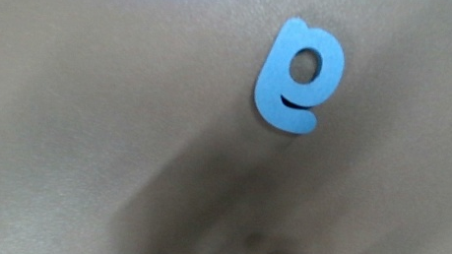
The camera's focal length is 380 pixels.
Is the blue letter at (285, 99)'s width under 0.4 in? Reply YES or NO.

NO.

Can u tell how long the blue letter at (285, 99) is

I'd guess 0.033 m.

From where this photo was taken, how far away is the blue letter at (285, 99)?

0.125 m, roughly.

